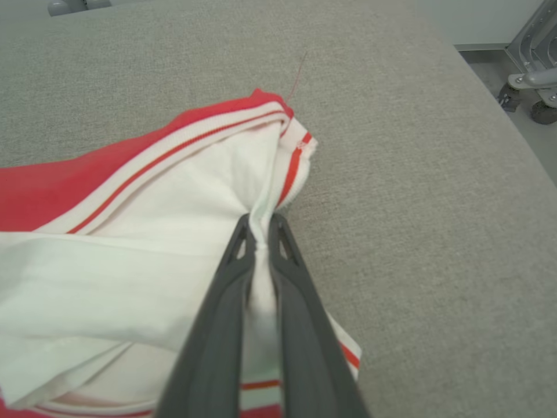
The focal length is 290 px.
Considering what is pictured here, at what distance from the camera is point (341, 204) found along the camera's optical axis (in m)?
0.175

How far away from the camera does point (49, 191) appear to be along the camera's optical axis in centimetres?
16.2

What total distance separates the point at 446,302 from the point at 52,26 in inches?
14.87

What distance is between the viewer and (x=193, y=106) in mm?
196

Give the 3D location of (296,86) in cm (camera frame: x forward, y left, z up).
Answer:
(21.3, -1.3, 9.2)

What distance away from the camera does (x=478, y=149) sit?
0.672ft

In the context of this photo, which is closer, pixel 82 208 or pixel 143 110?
pixel 82 208

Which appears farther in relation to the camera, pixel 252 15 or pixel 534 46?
pixel 534 46

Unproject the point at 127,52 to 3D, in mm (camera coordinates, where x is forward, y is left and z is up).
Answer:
(220, 122, 127)

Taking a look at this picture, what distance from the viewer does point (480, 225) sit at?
0.179 metres

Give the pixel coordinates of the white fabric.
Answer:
(126, 273)

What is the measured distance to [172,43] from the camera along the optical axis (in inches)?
8.92

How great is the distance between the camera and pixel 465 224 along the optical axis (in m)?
0.178

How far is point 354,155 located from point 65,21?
0.943ft

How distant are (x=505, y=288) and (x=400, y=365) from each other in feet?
0.255

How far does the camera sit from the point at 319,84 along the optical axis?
8.50 inches

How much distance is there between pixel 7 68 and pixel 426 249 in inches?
13.16

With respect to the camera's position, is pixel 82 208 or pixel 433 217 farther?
pixel 433 217
